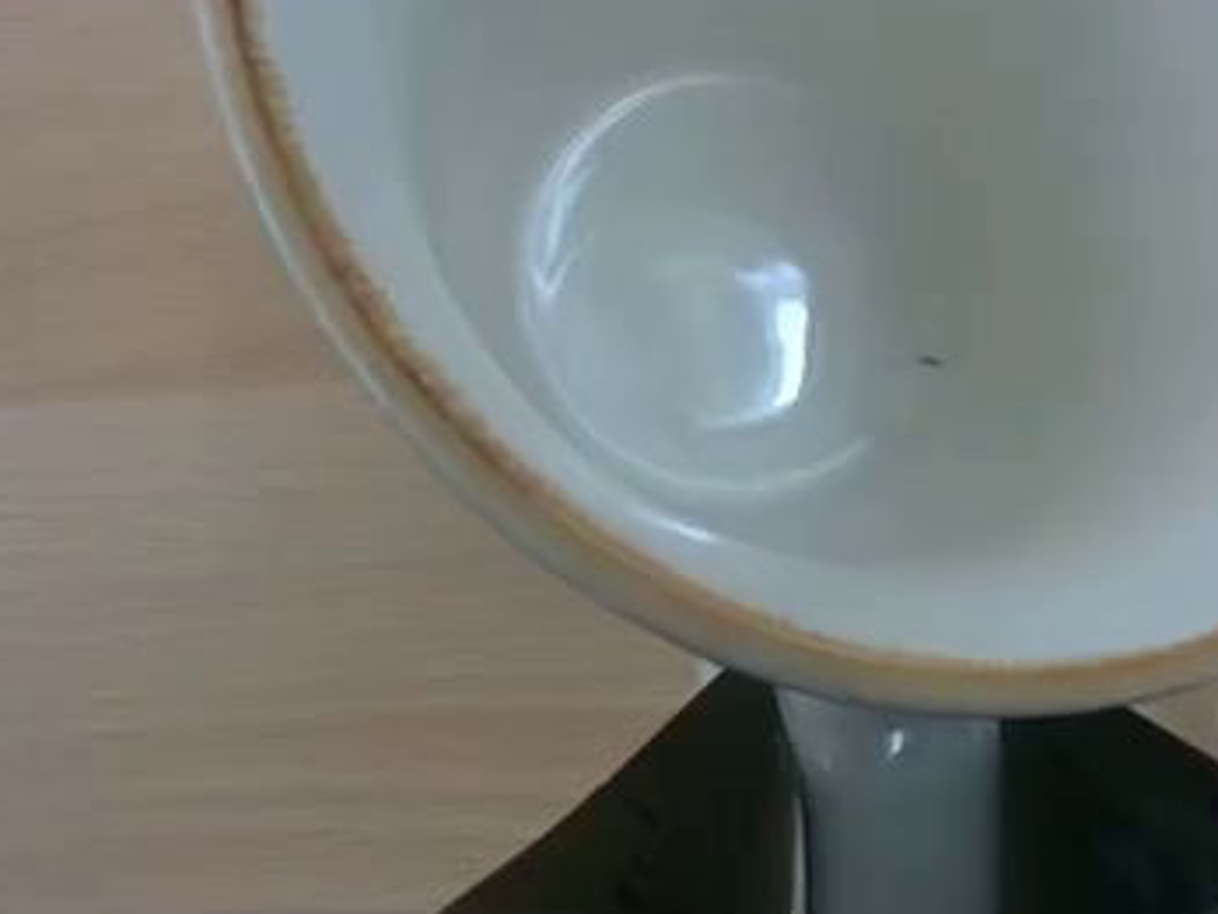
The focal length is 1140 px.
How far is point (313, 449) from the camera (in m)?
0.175
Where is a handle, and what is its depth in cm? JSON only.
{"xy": [890, 768], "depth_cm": 8.5}
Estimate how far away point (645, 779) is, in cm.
7.5
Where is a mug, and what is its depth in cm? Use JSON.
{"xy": [960, 232], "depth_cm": 12.6}
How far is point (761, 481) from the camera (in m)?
0.131
